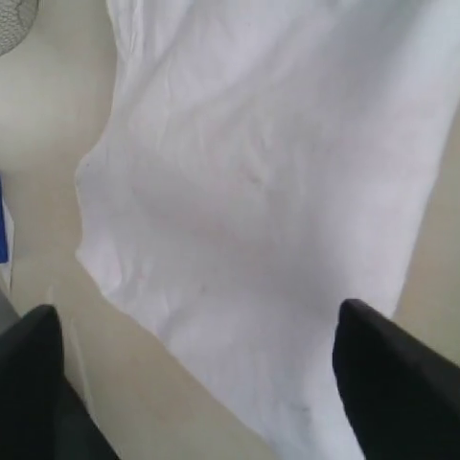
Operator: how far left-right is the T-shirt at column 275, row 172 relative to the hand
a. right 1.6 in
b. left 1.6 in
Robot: a. right 1.6 in
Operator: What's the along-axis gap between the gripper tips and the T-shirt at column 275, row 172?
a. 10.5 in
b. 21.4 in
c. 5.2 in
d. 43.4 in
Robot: c. 5.2 in
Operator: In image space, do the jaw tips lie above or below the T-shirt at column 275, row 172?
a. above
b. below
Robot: b. below
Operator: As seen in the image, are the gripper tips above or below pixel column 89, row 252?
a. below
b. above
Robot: a. below
